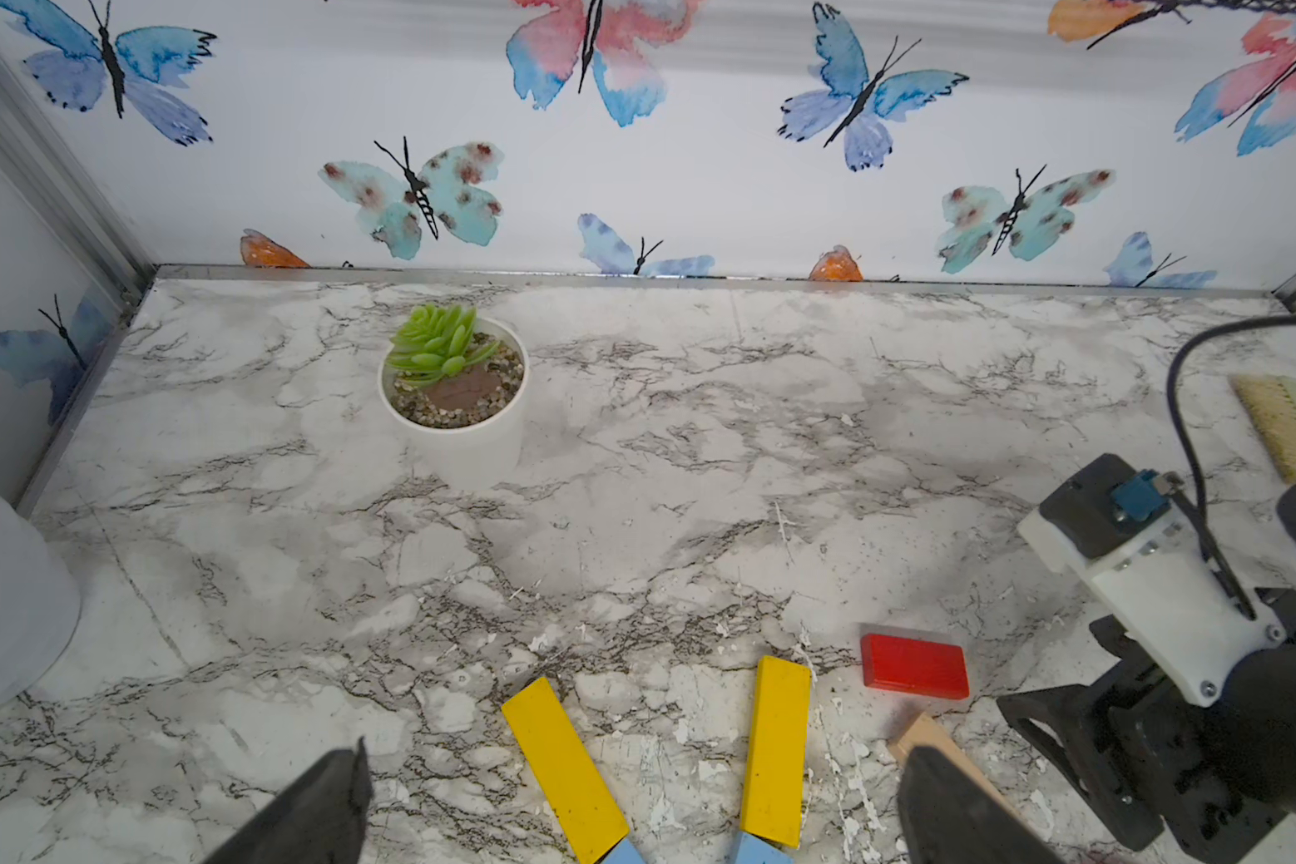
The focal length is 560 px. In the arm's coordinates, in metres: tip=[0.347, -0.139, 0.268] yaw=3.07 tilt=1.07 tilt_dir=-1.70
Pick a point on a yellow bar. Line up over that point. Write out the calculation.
Yellow bar: pixel (583, 805)
Where the gripper would land: (571, 830)
Offset right in the image ≈ 0.006 m
Offset up in the image ≈ 0.011 m
Image right, in the arm's axes = (cos(yaw), sin(yaw)) = (cos(3.07), sin(3.07)) = (-0.997, 0.072)
Image up, in the arm's axes = (-sin(yaw), cos(yaw)) = (-0.072, -0.997)
Move = offset right × image right + offset up × image up = 0.006 × (-0.997, 0.072) + 0.011 × (-0.072, -0.997) = (-0.007, -0.011) m
Goal = tip + move = (0.347, -0.139) + (-0.007, -0.011) = (0.340, -0.150) m
Distance to move = √((-0.007)² + (-0.011)²) = 0.013 m
Lined up before the move (within 0.02 m)? 0.013 < 0.02, so yes
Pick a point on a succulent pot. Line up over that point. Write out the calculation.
Succulent pot: pixel (472, 455)
Where the gripper would land: (571, 830)
Offset right in the image ≈ -0.074 m
Offset up in the image ≈ 0.190 m
Image right, in the arm's axes = (cos(yaw), sin(yaw)) = (cos(3.07), sin(3.07)) = (-0.997, 0.072)
Image up, in the arm's axes = (-sin(yaw), cos(yaw)) = (-0.072, -0.997)
Move = offset right × image right + offset up × image up = -0.074 × (-0.997, 0.072) + 0.190 × (-0.072, -0.997) = (0.060, -0.195) m
Goal = tip + move = (0.347, -0.139) + (0.060, -0.195) = (0.407, -0.334) m
Distance to move = √(0.060² + (-0.195)²) = 0.204 m
Lined up before the move (within 0.02 m)? 0.204 ≥ 0.02, so no
